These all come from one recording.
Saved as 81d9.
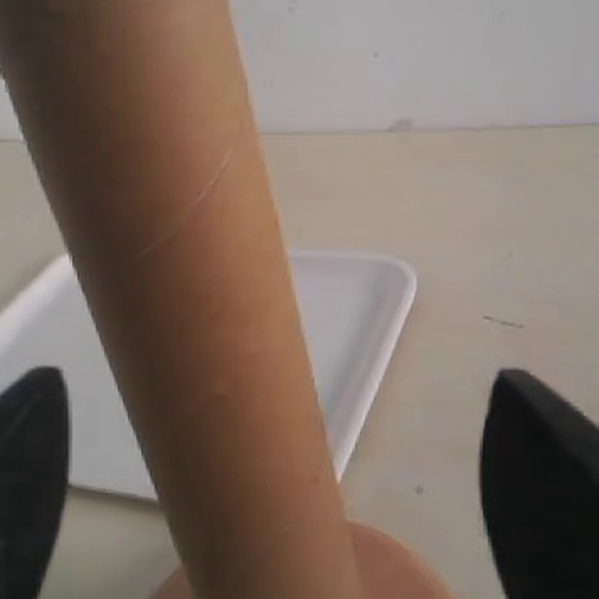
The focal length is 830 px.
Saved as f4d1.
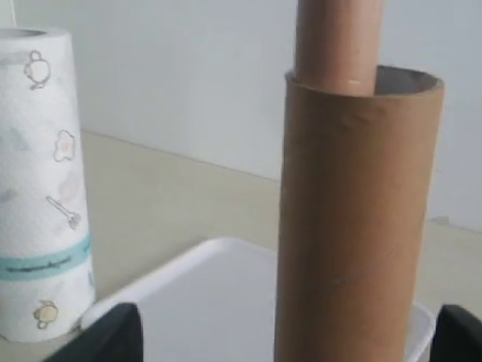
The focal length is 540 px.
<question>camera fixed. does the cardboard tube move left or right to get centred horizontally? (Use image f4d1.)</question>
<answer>left</answer>
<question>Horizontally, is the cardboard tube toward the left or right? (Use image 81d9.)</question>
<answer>left</answer>
